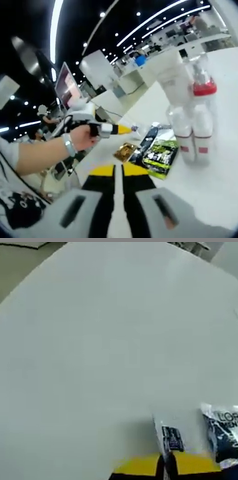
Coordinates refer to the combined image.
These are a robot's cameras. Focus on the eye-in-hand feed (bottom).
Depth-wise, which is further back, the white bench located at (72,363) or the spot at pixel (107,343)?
I think the spot at pixel (107,343).
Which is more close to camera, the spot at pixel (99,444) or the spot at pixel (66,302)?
The nearer one is the spot at pixel (99,444).
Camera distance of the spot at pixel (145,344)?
Its depth is about 0.214 metres.
